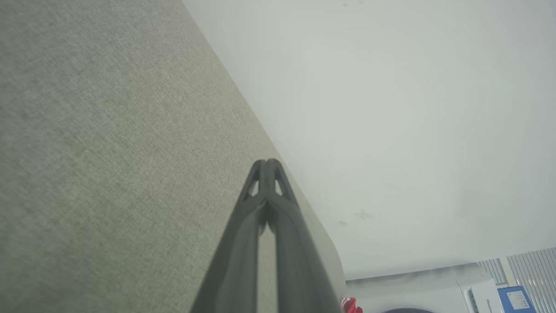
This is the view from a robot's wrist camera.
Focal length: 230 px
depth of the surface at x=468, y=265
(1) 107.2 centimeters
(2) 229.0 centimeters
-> (1) 107.2 centimeters
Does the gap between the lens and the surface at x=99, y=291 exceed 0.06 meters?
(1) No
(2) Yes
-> (2) Yes
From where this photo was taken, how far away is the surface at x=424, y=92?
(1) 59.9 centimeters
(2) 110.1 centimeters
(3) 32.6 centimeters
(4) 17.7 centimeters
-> (1) 59.9 centimeters
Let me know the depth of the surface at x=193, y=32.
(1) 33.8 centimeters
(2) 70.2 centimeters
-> (1) 33.8 centimeters
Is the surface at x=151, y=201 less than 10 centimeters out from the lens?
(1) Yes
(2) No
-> (2) No
